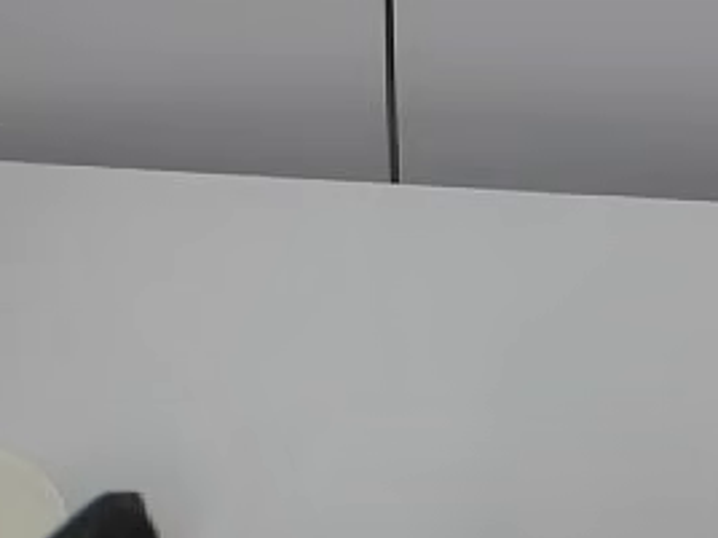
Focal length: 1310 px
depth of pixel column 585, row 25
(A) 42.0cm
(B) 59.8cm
(B) 59.8cm
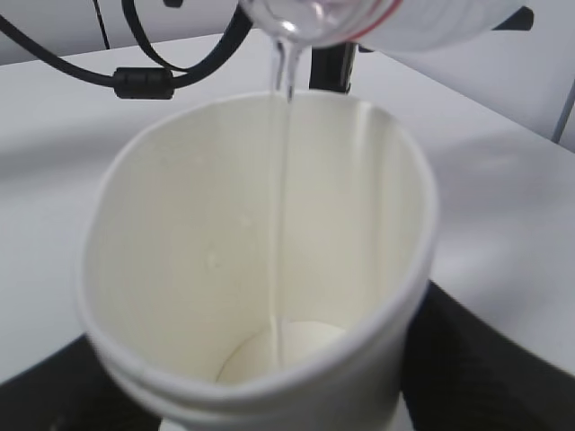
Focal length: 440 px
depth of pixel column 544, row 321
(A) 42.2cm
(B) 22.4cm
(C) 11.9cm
(B) 22.4cm
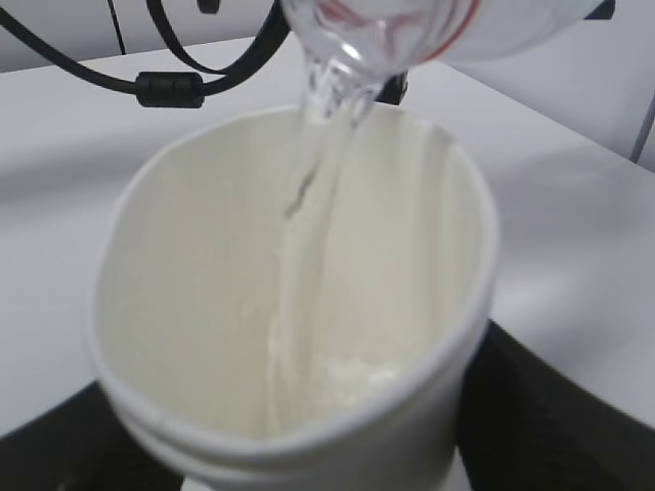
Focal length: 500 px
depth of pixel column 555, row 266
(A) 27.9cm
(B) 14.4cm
(A) 27.9cm
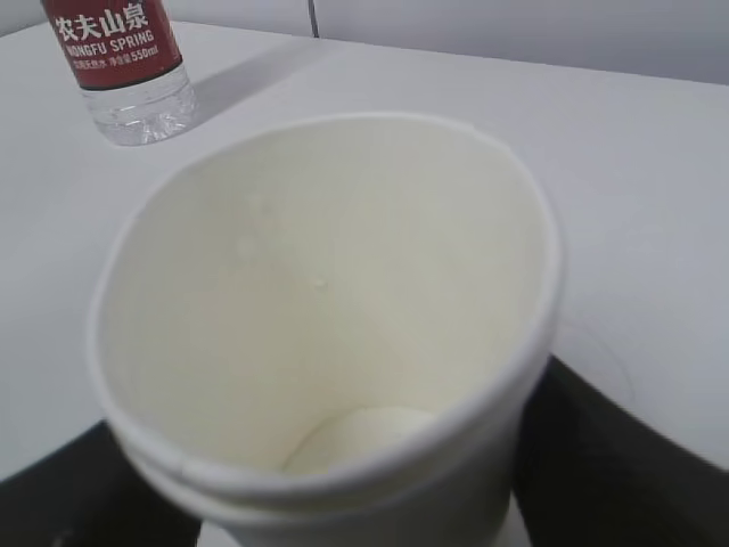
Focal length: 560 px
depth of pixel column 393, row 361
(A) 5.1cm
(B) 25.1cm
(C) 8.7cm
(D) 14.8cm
(D) 14.8cm
